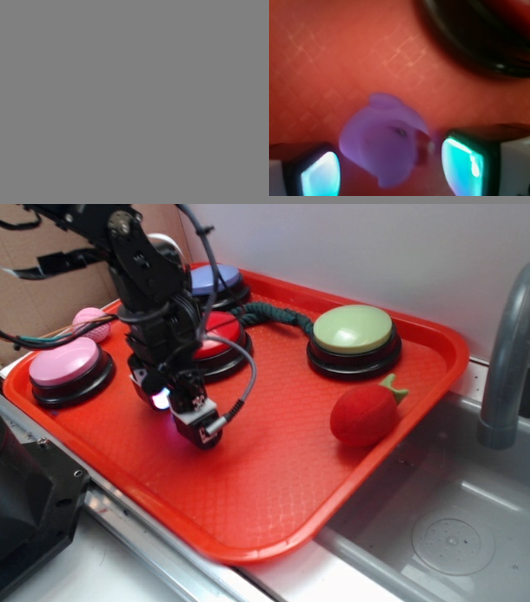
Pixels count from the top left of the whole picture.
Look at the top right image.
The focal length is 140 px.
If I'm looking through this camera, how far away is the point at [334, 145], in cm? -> 6.2 cm.
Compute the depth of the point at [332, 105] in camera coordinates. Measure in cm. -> 6.2 cm.
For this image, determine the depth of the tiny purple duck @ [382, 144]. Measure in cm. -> 6.2 cm.
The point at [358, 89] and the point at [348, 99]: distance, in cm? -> 0.7 cm.
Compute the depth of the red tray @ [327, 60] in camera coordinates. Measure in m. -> 0.062 m.
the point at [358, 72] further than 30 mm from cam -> Yes.
